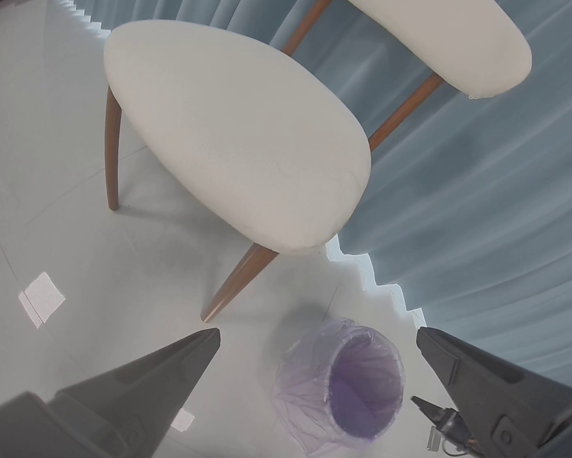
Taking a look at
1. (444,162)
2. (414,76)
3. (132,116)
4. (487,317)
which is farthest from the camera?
(487,317)

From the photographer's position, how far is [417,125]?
1.337 ft

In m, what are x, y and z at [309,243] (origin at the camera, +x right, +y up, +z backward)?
(0.019, -0.011, -0.166)

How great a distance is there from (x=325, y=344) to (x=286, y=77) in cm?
51.5

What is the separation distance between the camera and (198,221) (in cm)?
66.4

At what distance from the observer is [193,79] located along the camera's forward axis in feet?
0.60

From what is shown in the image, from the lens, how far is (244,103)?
0.20 meters

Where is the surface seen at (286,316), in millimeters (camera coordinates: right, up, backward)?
(-3, -271, -626)

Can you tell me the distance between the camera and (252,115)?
19.9cm

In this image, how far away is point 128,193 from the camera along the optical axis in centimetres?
59.0

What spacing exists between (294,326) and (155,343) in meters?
0.39

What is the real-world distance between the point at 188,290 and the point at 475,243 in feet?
2.87

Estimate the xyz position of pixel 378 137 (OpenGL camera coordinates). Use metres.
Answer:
(0.204, 0.208, -0.424)

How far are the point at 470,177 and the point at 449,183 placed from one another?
0.06 meters

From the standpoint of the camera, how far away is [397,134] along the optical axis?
45.5 centimetres

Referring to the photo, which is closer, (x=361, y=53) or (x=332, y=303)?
(x=361, y=53)

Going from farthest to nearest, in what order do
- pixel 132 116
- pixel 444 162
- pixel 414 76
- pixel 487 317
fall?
1. pixel 487 317
2. pixel 444 162
3. pixel 414 76
4. pixel 132 116

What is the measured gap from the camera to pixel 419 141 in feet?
1.49

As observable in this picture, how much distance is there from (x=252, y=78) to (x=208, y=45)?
9.1 cm

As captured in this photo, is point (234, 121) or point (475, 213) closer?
point (234, 121)

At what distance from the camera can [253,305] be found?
1.980 ft

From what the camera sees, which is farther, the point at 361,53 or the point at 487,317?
the point at 487,317

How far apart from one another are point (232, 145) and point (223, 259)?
520mm
